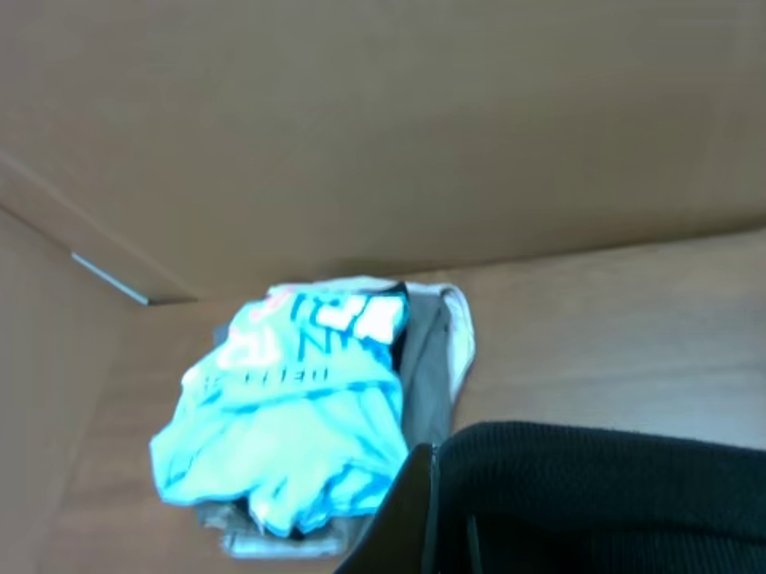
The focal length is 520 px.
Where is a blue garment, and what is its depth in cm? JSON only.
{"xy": [281, 437], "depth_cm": 41.3}
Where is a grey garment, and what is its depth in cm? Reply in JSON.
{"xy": [423, 372], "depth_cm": 52.4}
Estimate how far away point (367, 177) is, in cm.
53.3
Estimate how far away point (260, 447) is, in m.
0.413
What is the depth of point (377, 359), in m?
0.441
